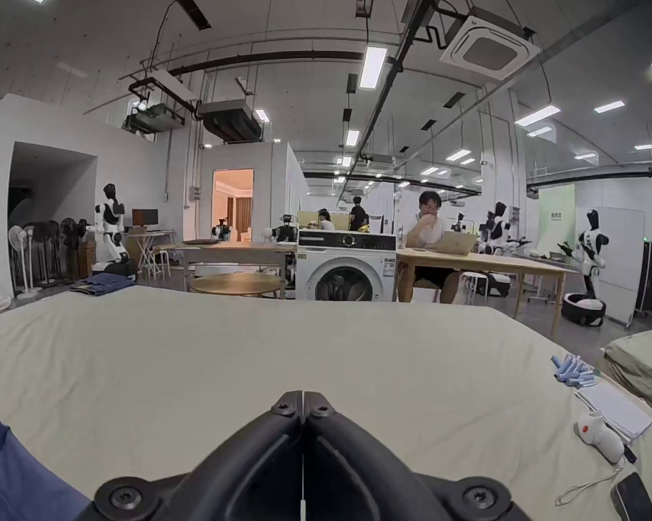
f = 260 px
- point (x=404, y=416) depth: 0.35 metres.
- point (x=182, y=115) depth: 5.10 metres.
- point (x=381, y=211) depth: 8.18 metres.
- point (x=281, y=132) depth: 8.49 metres.
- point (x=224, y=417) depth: 0.32 metres.
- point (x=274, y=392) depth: 0.40 metres.
